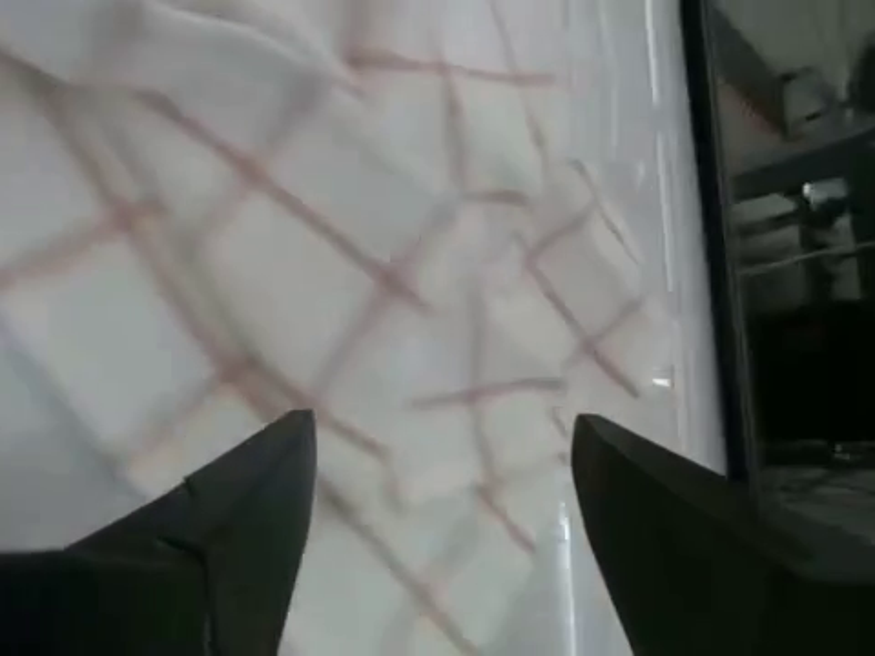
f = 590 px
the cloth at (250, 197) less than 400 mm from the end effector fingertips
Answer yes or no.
yes
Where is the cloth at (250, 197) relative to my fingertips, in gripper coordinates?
66 mm to the left, 23 mm up and 143 mm forward
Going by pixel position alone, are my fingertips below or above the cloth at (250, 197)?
below
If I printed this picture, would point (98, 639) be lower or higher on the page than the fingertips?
lower
